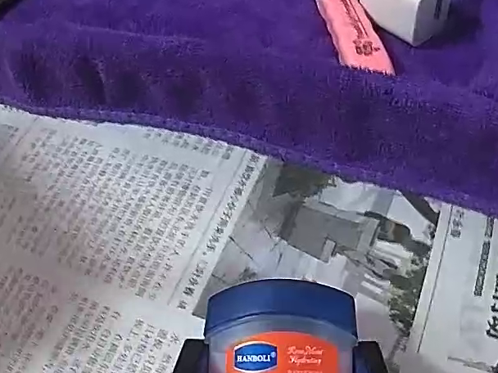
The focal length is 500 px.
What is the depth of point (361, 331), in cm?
13.5
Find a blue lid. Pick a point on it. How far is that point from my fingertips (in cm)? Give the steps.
Where the fingertips would meet: pixel (286, 365), depth ~ 12.9 cm
Blue lid: pixel (264, 296), depth ~ 11.4 cm
Forward = object depth - fingertip depth = 11.4 - 12.9 = -1.5 cm
Right of the fingertips ~ -0.5 cm
Down from the fingertips ~ -2.1 cm
Distance = sqrt(forward**2 + right**2 + down**2) = sqrt((-1.5)**2 + (-0.5)**2 + (-2.1)**2) = 2.6 cm
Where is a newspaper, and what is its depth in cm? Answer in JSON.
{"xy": [50, 266], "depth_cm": 14.9}
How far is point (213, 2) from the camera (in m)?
0.210
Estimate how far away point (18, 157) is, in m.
0.175
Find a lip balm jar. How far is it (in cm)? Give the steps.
Location: (282, 340)
Edges: (209, 359), (352, 359)
Size in the image = 352 - 209 = 143 px
Real size ~ 3.2 cm
Depth = focal length * real size / size in the image = 500 * 3.2 / 143 = 11.2 cm
